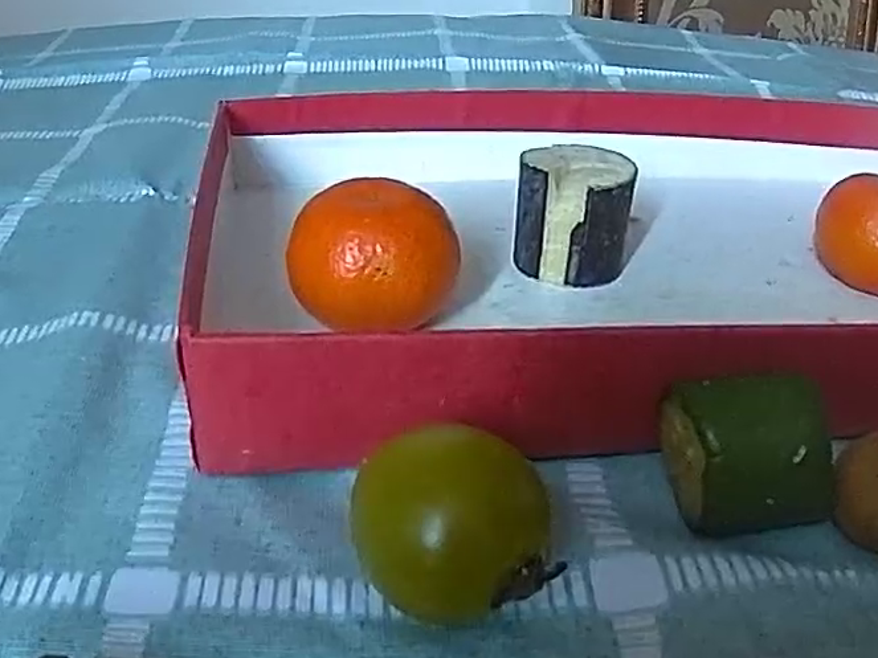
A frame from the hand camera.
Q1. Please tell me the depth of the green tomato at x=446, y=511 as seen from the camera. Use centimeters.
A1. About 15.9 cm.

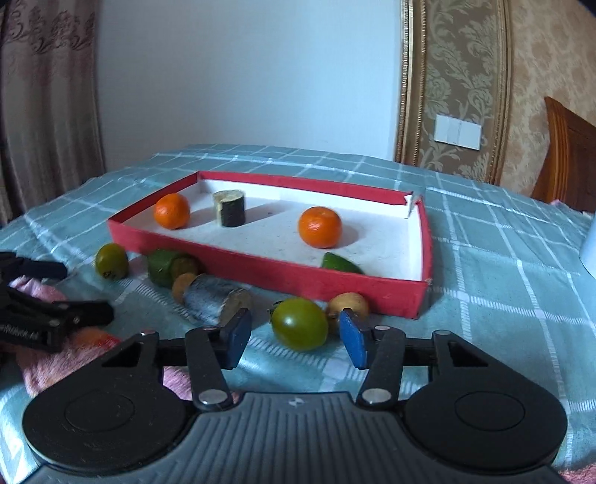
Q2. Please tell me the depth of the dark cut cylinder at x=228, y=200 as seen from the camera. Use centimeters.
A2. About 29.0 cm.

